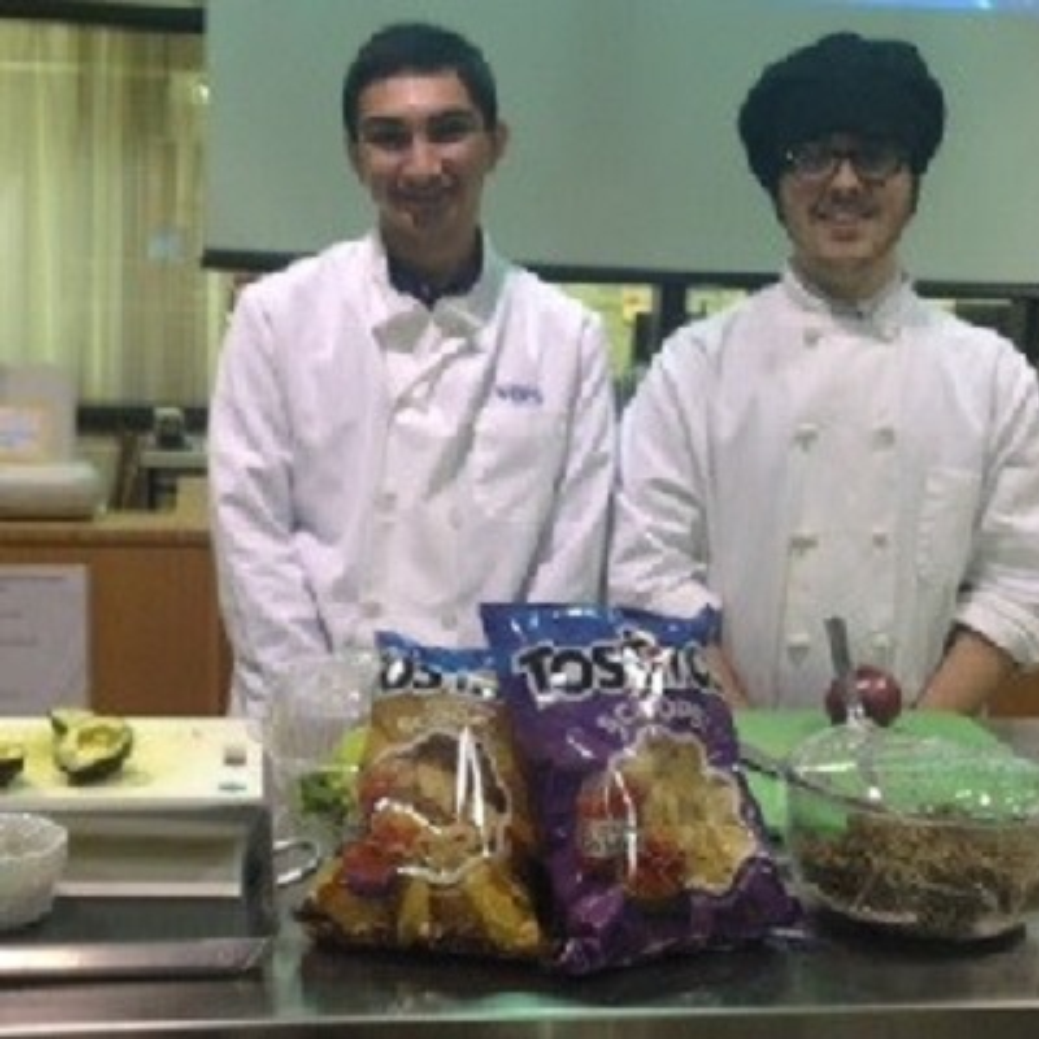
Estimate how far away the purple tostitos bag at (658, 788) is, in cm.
102.9
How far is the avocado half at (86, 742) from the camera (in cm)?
108.6
